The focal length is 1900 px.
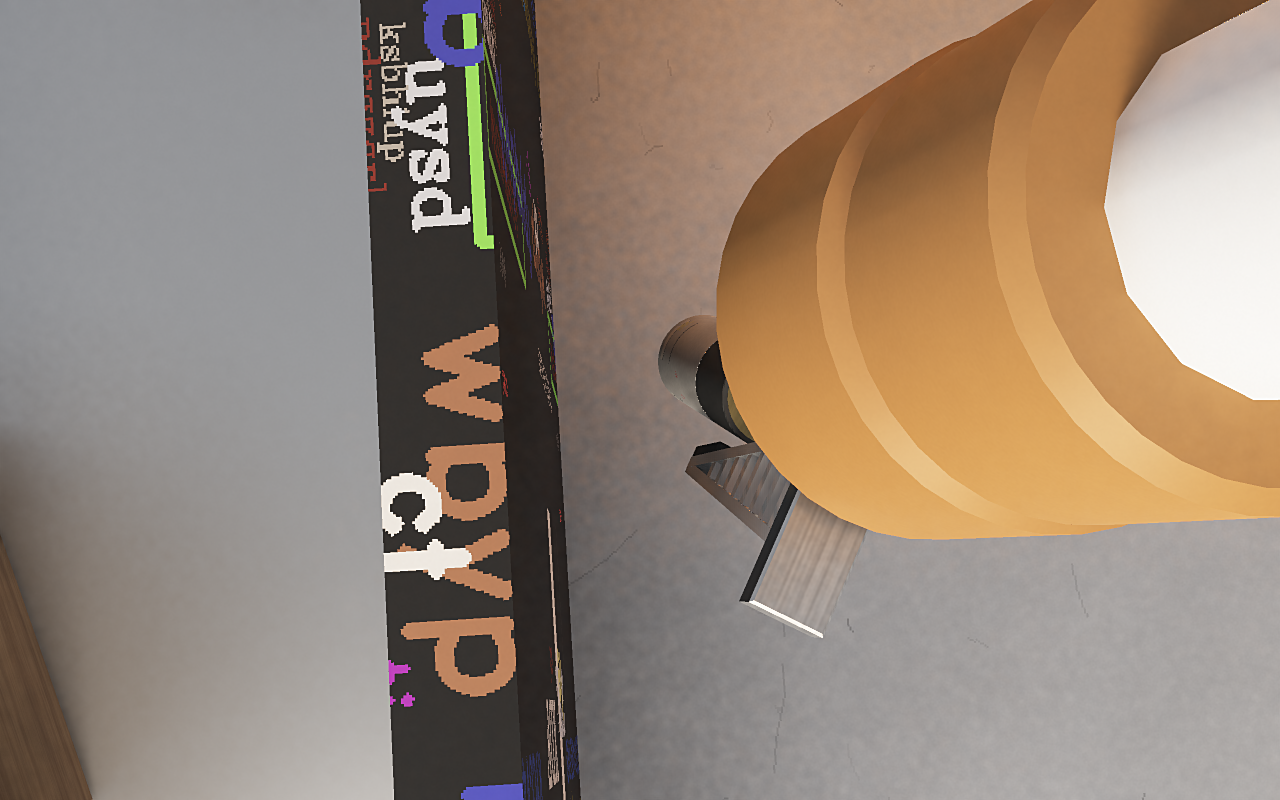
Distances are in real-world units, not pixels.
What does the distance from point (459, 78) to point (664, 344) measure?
0.125 metres

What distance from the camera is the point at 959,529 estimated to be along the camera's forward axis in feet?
0.893

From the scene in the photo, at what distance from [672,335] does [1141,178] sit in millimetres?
229

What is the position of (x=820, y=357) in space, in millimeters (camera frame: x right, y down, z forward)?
(24, -6, 257)

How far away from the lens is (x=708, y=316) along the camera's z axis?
0.426 metres

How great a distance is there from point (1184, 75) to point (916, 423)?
61mm

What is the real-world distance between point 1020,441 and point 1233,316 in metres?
0.035

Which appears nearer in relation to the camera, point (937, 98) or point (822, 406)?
point (937, 98)

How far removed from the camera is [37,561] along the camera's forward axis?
4.759 ft

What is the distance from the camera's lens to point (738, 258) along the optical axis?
0.944ft

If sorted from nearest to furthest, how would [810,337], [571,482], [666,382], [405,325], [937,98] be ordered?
[937,98] < [810,337] < [405,325] < [666,382] < [571,482]

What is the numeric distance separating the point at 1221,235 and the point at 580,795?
0.395 meters

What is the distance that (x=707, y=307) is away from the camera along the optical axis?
1.894 feet

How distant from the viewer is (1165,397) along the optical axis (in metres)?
0.207

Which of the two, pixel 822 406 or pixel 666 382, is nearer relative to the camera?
pixel 822 406

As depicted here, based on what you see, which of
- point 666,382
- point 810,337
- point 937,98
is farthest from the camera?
point 666,382

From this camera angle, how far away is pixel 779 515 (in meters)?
0.304

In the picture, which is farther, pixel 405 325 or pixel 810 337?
pixel 405 325

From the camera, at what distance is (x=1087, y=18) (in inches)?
8.19

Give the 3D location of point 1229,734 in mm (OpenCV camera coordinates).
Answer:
(173, 98, 557)

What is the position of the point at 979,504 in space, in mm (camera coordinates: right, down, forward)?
(46, 14, 255)

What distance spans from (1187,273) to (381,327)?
0.489ft

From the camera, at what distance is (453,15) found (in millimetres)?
316
